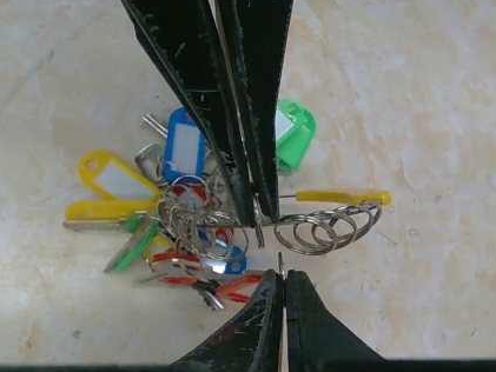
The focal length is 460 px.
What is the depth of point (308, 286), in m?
0.126
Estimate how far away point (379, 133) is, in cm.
34.3
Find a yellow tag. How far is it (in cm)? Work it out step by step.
Position in the image: (103, 172)
Edge pixels: (83, 158), (139, 198)
Size in pixels = √((139 − 83)² + (198 − 158)²) = 69 px
Actual size ≈ 3.7 cm
Distance = focal length × actual size / size in pixels = 460 × 3.7 / 69 = 24.7 cm
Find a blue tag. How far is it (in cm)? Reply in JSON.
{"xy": [184, 150], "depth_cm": 26.7}
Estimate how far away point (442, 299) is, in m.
0.344
